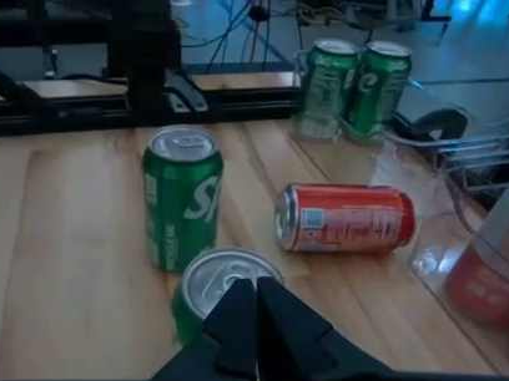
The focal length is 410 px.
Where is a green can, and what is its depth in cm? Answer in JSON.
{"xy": [386, 62], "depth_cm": 49.7}
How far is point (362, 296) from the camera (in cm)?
36.6
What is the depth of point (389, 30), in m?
3.909
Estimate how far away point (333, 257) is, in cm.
40.3
